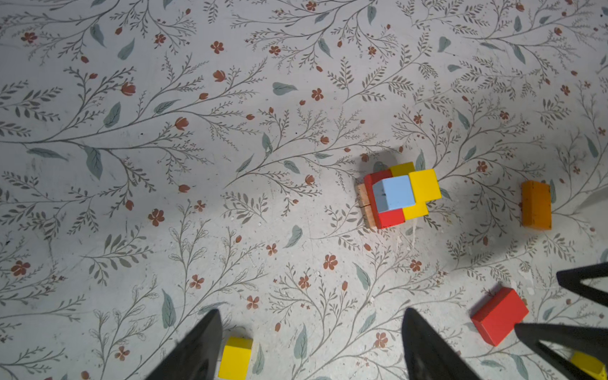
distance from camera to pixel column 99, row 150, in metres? 0.277
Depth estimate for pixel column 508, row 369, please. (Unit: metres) 0.275
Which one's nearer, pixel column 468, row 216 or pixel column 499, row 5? pixel column 468, row 216
